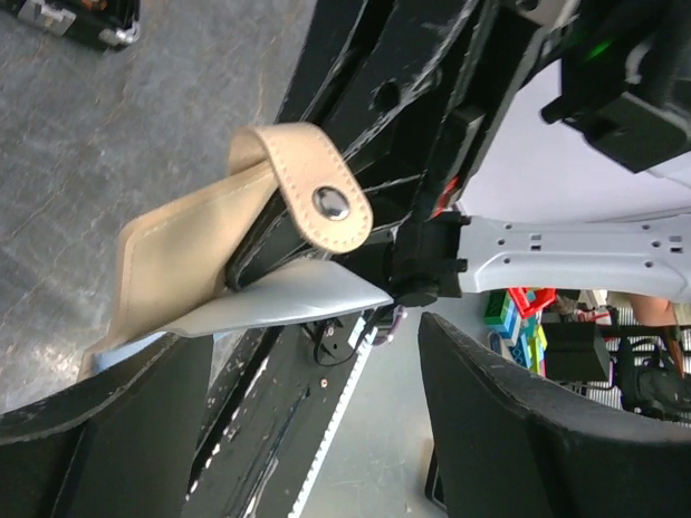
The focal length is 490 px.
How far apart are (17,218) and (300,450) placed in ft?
1.05

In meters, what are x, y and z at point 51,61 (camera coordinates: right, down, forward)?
(-0.210, -0.141, 0.334)

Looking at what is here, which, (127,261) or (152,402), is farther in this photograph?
(127,261)

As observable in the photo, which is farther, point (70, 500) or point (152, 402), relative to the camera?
point (152, 402)

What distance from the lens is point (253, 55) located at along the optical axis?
0.49 meters

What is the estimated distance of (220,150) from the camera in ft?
1.46

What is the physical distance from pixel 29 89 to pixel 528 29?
0.33 meters

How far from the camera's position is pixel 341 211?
124 millimetres

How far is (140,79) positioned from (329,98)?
0.30 metres

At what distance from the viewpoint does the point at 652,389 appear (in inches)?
137.07

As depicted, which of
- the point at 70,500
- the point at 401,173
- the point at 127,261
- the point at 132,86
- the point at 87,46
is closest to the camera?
the point at 70,500

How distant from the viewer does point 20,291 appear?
300 mm

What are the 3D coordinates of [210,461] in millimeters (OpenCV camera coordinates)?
(-113, 169, 394)

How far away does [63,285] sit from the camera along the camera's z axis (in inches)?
12.65

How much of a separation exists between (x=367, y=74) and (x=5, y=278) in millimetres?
276

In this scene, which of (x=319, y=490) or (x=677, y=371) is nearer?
(x=319, y=490)

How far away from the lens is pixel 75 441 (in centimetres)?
6.2

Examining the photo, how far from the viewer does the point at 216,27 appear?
1.506 feet

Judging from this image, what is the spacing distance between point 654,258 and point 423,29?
34.7 centimetres

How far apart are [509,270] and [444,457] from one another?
34.5 cm

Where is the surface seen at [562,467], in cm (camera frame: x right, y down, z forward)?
(2.8, 2.7, 6.2)

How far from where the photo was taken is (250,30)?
1.625 feet

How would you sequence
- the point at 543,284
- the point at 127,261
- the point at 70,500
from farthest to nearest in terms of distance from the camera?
the point at 543,284 → the point at 127,261 → the point at 70,500
